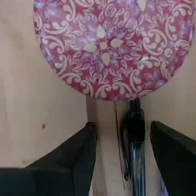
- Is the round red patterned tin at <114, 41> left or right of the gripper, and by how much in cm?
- Left: 0.8 centimeters.
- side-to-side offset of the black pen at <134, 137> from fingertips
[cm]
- Right: 0.6 centimeters.
